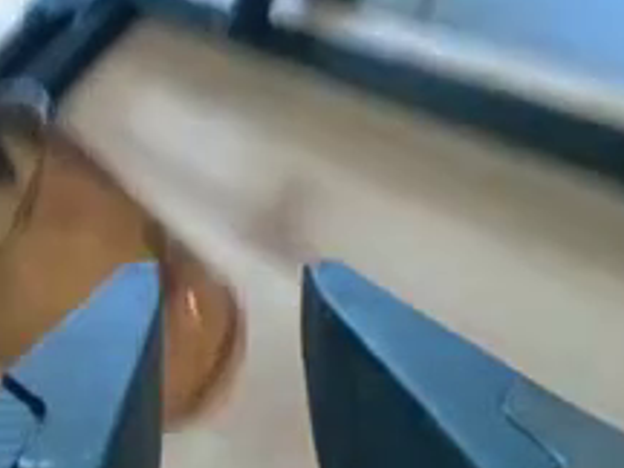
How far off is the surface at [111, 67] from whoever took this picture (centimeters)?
about 58.2 centimeters
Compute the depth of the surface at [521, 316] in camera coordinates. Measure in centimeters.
about 38.1 centimeters
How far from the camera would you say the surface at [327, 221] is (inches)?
about 17.5 inches
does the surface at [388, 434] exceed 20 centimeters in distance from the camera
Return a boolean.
false
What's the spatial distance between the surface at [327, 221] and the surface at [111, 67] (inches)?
about 8.5 inches
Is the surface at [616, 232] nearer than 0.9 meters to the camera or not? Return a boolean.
true
